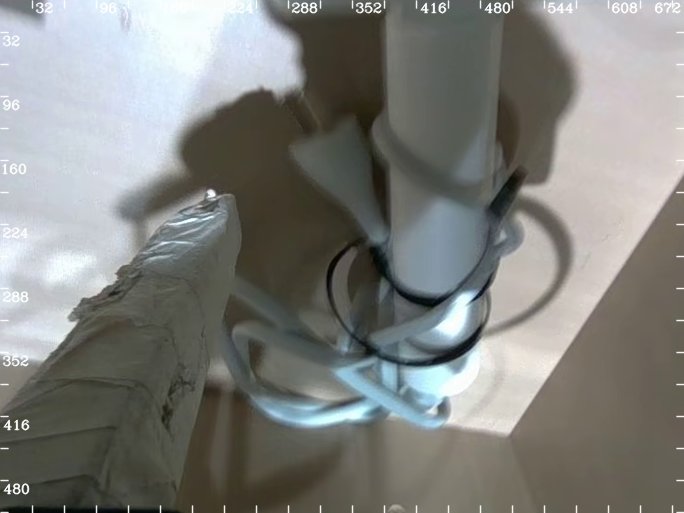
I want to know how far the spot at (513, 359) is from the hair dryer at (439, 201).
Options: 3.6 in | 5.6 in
5.6 in
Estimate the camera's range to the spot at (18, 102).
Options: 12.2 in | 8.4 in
8.4 in
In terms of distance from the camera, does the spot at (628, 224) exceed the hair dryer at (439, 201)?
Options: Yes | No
Yes
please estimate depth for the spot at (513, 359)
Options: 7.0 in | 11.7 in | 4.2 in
11.7 in
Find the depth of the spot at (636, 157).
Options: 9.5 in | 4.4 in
9.5 in
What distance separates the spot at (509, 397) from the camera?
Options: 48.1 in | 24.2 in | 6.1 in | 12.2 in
12.2 in
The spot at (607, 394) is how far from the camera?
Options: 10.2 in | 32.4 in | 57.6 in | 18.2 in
10.2 in
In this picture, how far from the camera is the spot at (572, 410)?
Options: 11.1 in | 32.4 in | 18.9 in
11.1 in
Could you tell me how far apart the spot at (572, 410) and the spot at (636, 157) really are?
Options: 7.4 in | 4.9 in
4.9 in
